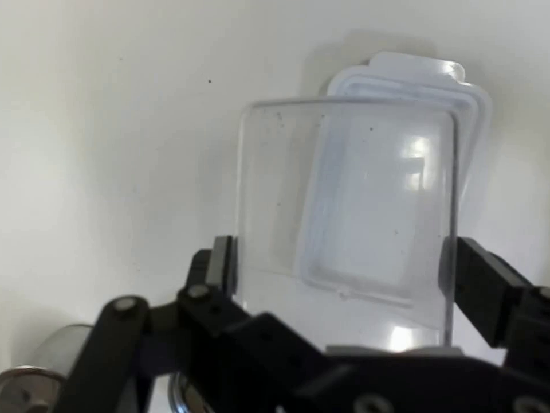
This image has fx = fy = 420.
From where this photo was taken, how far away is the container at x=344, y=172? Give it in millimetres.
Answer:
Its depth is about 237 mm.
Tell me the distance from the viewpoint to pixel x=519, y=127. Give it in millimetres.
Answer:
Somewhere near 282 mm.
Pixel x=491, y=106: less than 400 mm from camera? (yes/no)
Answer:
yes
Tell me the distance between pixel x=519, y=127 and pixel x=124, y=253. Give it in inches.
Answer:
Roughly 12.0 in.
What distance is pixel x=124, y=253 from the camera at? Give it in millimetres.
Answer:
Roughly 342 mm from the viewpoint.
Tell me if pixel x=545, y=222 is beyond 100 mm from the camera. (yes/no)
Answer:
yes
